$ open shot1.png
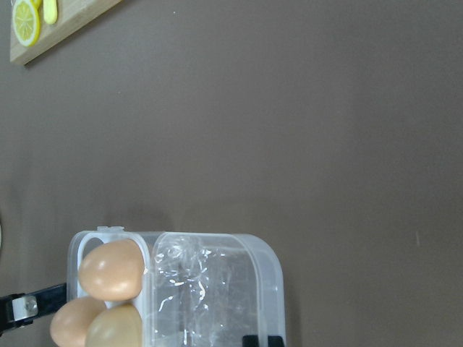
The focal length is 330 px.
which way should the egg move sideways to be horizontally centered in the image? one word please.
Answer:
Right
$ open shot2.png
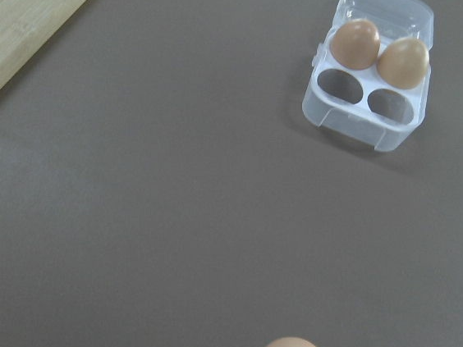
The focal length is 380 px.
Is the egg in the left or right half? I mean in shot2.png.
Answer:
Right
